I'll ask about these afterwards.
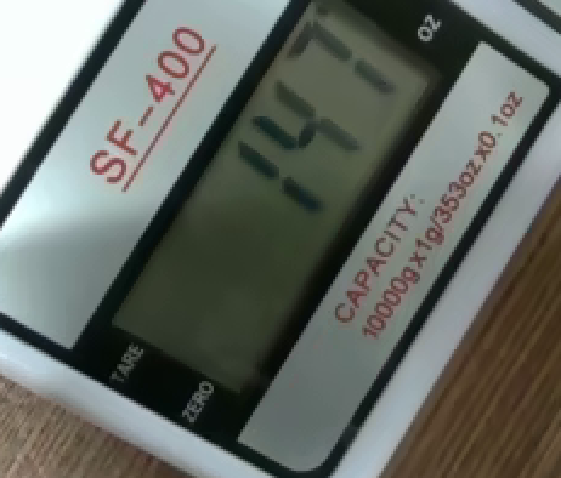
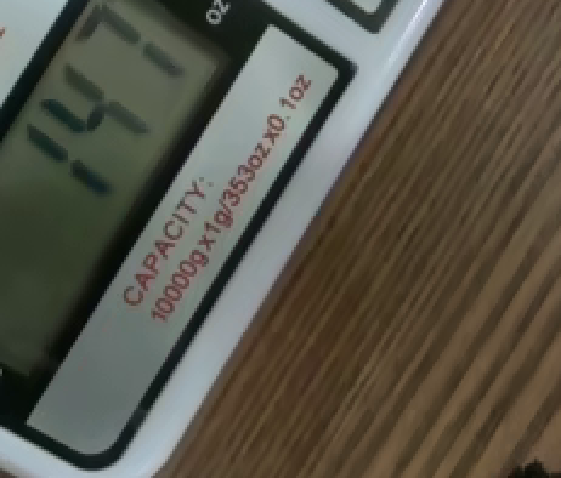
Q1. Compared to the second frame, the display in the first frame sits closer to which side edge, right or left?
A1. Right.

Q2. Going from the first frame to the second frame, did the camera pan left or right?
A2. Right.

